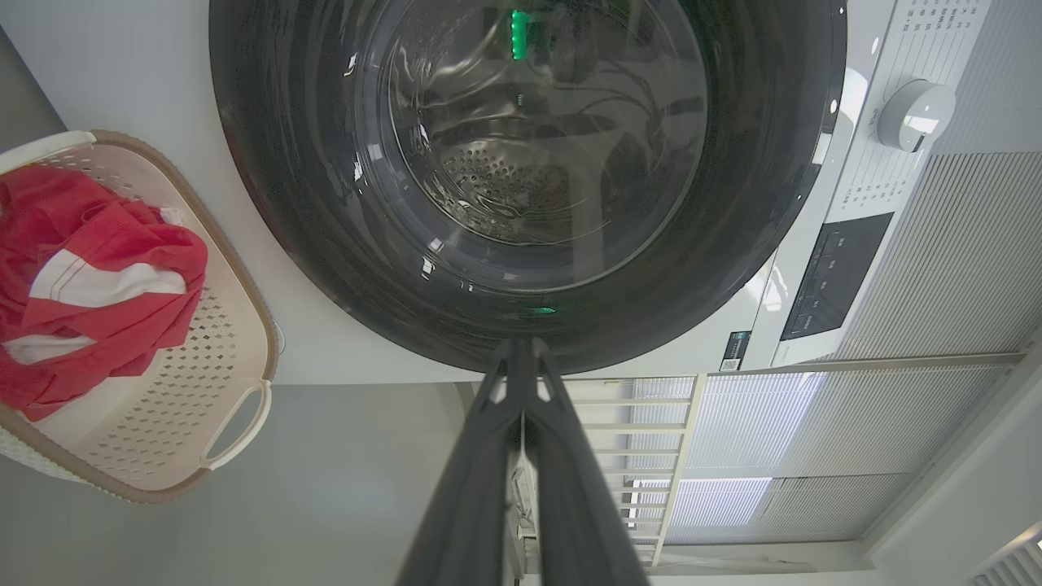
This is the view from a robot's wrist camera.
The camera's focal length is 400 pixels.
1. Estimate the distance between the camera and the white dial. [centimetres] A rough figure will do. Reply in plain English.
About 30 centimetres from the camera.
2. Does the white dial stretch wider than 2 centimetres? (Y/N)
Y
